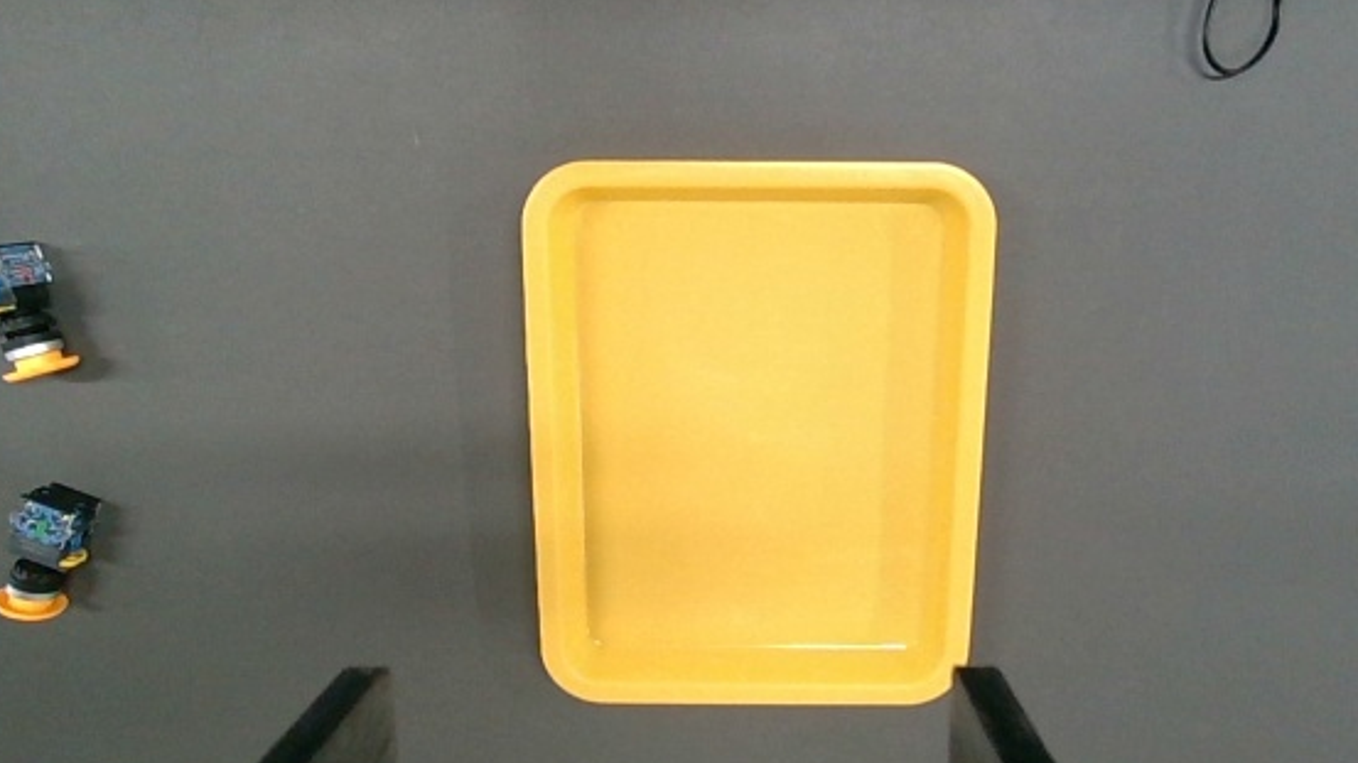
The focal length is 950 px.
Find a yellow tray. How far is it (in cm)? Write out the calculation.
Pixel: (760, 428)
Endpoints: (758, 163), (758, 705)
Span in the image = 705 − 163 = 542 px
True span ≈ 33.8 cm
Depth = focal length × true span ÷ span in the image = 950 × 33.8 ÷ 542 = 59.2 cm
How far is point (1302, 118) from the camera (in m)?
0.541
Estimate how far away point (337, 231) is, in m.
0.564
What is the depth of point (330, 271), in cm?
56.9
